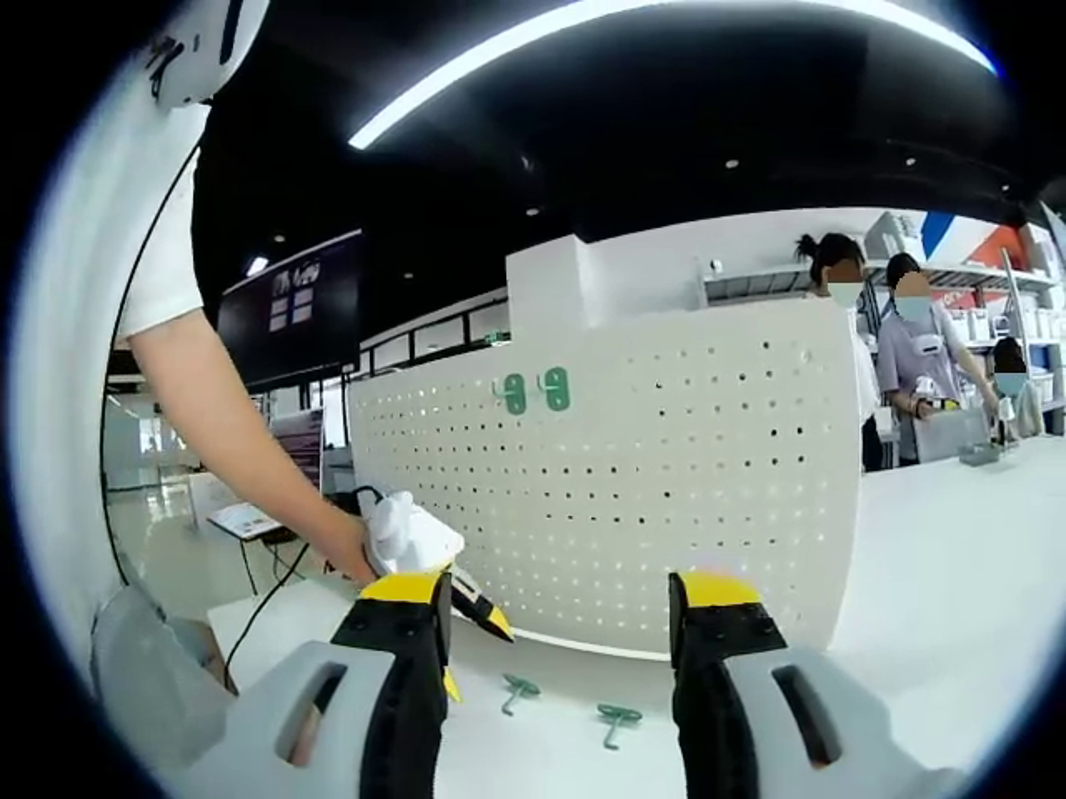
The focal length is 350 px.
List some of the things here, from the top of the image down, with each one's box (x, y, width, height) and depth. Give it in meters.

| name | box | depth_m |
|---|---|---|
| black television screen | [218, 231, 143, 160] | 0.673 |
| metal storage shelf | [705, 260, 351, 45] | 1.963 |
| white pegboard | [348, 300, 511, 353] | 0.347 |
| green metal hook | [536, 366, 35, 45] | 0.363 |
| green metal hook | [491, 373, 35, 43] | 0.387 |
| green metal hook | [501, 674, 40, 42] | 0.286 |

